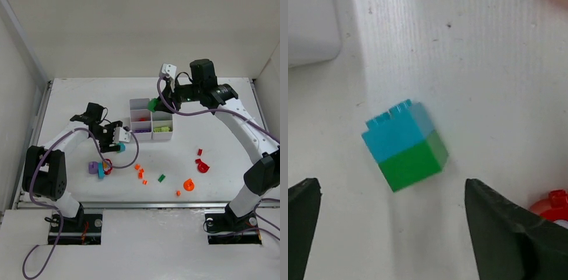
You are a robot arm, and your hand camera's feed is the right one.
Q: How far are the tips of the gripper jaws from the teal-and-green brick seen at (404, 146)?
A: 3.4 centimetres
